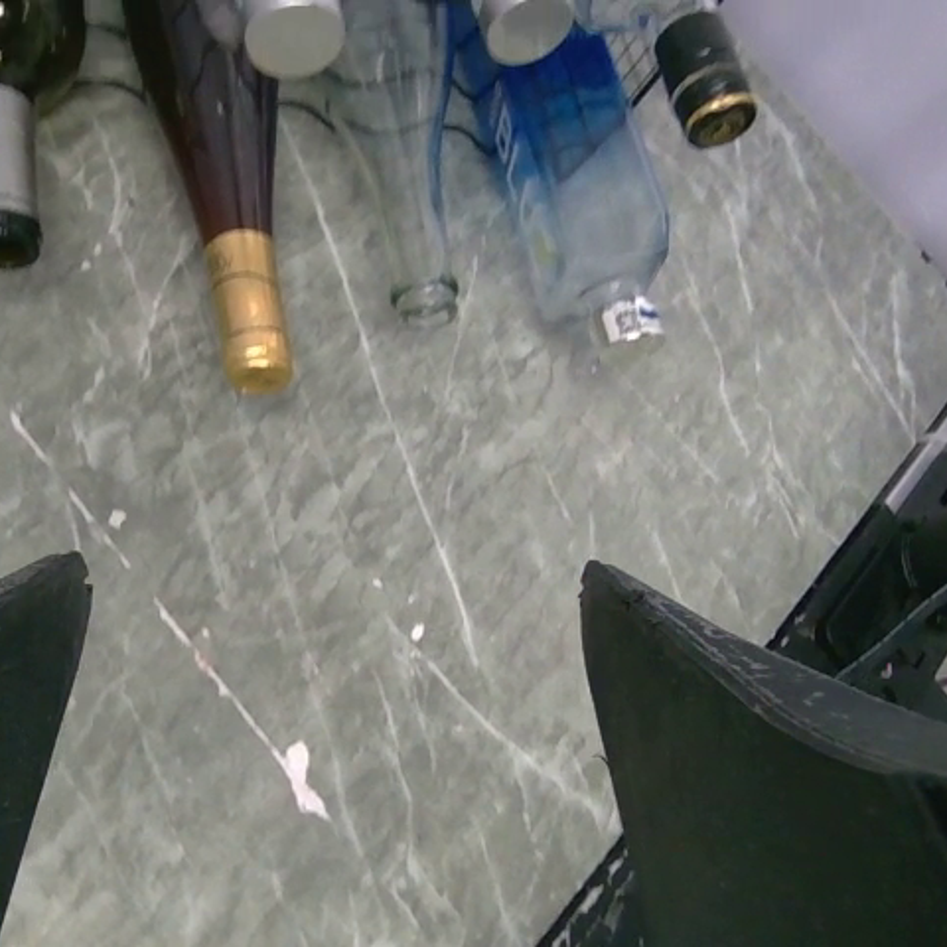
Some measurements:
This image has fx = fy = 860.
Horizontal alignment with the blue-tinted bottle at <551, 107> requires moving which way, left or right?
right
The blue-tinted bottle at <551, 107> — how far ahead of the fingertips along the approach axis? No need to be exact.
approximately 342mm
